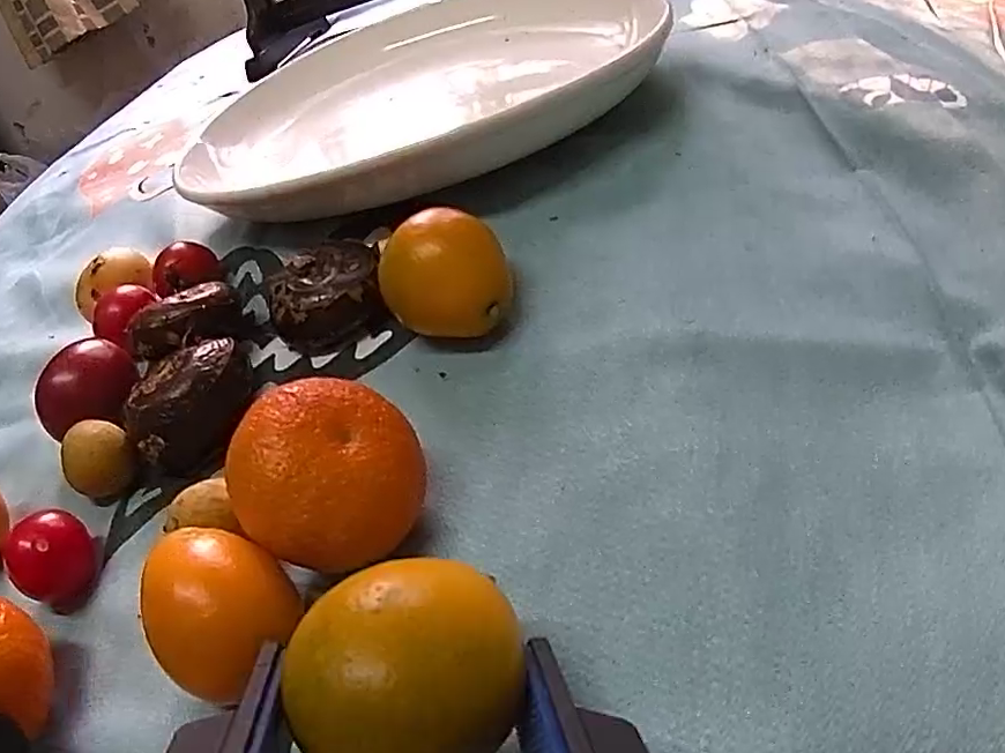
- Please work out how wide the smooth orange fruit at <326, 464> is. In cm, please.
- 4.5 cm.
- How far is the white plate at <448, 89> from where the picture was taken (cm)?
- 33.2 cm.
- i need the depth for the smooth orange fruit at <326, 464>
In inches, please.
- 5.7 in.
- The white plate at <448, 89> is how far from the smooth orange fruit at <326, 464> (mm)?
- 277 mm.
